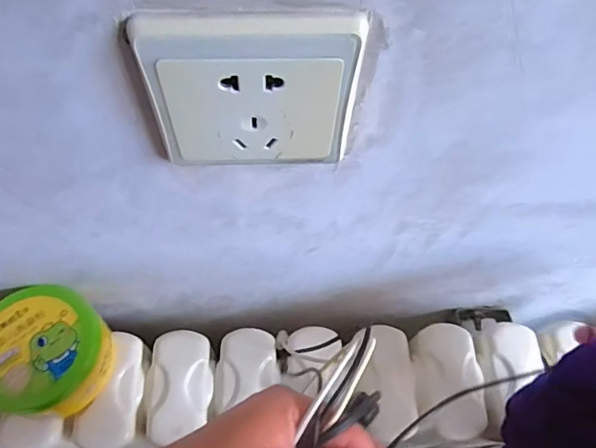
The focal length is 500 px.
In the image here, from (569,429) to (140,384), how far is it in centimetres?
33.1

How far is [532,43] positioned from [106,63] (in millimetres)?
165

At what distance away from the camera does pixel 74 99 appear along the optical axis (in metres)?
0.21

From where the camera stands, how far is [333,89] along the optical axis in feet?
0.65

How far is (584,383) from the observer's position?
34.1 cm

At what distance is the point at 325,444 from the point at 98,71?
0.21 meters

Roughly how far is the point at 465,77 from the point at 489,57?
0.01m

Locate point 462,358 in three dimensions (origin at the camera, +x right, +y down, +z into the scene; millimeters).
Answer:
(143, 117, 434)

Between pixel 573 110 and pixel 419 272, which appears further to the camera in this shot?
pixel 419 272

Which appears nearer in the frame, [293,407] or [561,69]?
[561,69]

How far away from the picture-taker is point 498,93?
219mm

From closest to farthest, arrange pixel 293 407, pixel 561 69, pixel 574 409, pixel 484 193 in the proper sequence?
pixel 561 69 → pixel 293 407 → pixel 484 193 → pixel 574 409

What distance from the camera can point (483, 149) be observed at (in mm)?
255

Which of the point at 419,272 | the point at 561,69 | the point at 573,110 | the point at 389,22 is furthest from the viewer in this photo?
the point at 419,272

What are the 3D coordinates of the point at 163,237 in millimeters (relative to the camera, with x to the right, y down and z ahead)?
(-90, 9, 329)

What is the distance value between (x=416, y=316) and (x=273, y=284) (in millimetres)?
182

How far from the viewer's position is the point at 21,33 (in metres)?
0.17

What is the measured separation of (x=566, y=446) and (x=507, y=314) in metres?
0.16

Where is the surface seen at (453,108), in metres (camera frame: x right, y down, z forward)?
(0.070, -0.052, 0.227)

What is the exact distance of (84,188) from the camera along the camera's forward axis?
0.891 ft

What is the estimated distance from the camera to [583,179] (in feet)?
0.95

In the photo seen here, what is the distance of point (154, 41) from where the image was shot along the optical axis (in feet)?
0.58

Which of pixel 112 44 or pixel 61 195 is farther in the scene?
pixel 61 195
